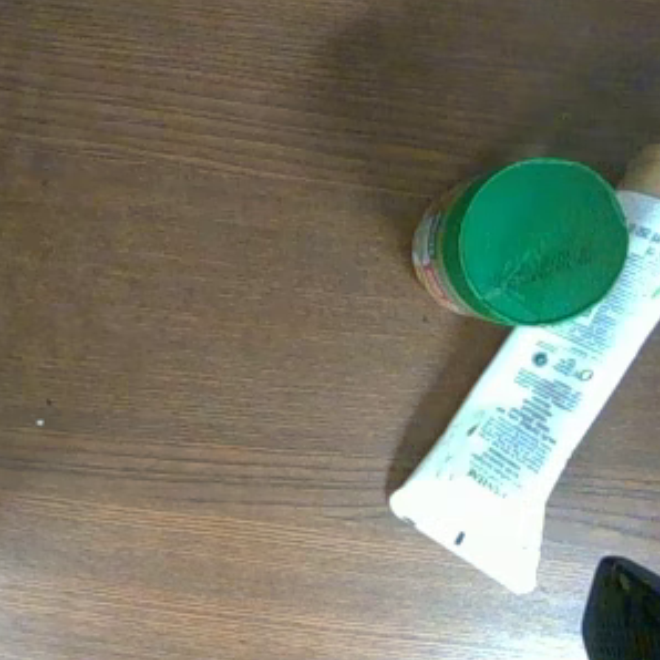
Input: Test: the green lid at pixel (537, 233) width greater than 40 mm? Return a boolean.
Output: true
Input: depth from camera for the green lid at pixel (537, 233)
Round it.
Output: Roughly 28 cm.
